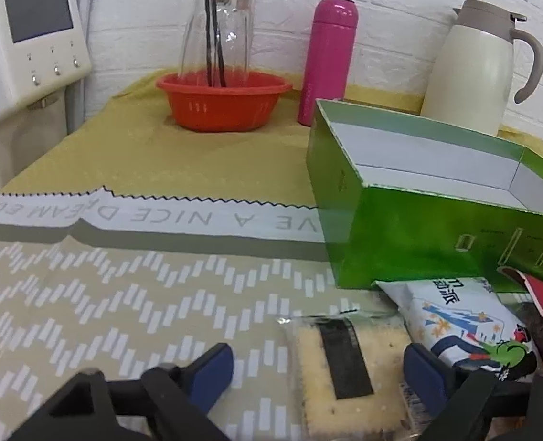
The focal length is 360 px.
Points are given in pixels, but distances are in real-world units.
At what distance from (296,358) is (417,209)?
0.10 m

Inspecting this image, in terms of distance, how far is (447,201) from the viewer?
0.578ft

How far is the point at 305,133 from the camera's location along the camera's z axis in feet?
1.53

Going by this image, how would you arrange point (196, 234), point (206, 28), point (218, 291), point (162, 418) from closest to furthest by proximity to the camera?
point (162, 418)
point (218, 291)
point (196, 234)
point (206, 28)

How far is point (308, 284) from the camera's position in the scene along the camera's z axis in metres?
0.21

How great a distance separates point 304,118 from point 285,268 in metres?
0.34

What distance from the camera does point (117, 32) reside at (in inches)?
20.36

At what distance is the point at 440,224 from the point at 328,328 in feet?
0.28

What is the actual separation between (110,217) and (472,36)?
1.675 ft

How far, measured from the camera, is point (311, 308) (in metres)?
0.19

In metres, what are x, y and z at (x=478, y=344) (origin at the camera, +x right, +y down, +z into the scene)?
(0.098, 0.059, 0.142)

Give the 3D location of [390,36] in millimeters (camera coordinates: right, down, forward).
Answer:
(184, -313, 515)

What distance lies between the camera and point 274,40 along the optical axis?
53.3cm

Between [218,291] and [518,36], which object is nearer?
[218,291]

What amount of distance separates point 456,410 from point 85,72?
0.65 m

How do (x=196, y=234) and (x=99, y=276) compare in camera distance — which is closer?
(x=99, y=276)

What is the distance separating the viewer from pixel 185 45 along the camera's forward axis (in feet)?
1.35

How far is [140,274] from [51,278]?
0.06 metres

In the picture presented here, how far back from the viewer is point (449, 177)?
39.2 cm

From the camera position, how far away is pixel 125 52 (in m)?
0.54

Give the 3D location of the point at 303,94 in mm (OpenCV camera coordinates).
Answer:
(42, -187, 504)

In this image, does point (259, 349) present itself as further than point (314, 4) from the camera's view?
No

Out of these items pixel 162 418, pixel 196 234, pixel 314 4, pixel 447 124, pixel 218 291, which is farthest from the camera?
pixel 314 4
